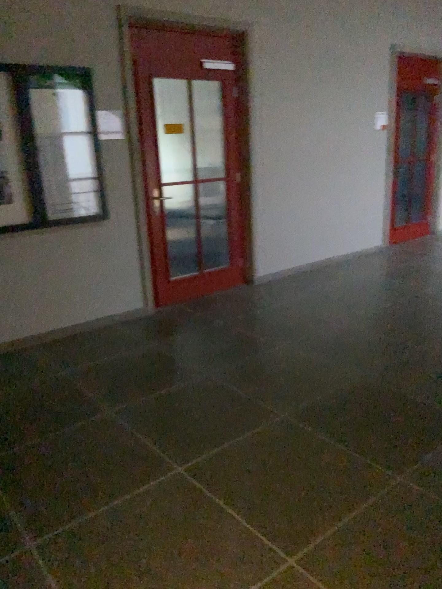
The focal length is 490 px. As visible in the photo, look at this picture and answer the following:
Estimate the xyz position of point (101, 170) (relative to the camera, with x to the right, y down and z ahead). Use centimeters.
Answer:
(-95, -95, 396)

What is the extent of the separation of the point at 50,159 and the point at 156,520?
273 cm

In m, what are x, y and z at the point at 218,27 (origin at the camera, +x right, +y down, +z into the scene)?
(-0.01, -2.32, 4.39)

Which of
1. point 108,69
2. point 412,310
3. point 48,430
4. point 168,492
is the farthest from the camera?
point 412,310

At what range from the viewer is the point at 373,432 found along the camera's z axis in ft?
8.03

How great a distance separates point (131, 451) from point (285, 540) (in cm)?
90

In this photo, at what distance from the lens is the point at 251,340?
3.68m

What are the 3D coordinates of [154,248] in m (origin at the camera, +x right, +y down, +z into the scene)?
(-0.59, -0.35, 4.42)

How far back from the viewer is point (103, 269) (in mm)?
4113

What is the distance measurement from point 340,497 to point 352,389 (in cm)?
96

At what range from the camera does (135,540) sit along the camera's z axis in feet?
6.02

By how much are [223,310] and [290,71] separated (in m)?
2.42

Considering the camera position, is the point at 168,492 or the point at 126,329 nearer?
the point at 168,492

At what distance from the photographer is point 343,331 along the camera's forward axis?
378cm

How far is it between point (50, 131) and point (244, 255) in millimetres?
2189

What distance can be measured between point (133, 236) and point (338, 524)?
298 centimetres

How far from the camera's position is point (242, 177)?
195 inches

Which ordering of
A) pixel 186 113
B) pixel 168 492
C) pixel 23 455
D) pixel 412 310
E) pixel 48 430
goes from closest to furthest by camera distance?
pixel 168 492 → pixel 23 455 → pixel 48 430 → pixel 412 310 → pixel 186 113

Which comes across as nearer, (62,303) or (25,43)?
(25,43)

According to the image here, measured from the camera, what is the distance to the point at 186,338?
3.78 meters

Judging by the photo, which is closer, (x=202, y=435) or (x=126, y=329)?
(x=202, y=435)

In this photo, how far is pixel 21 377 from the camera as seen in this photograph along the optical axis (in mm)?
3195

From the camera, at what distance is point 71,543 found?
6.04 feet
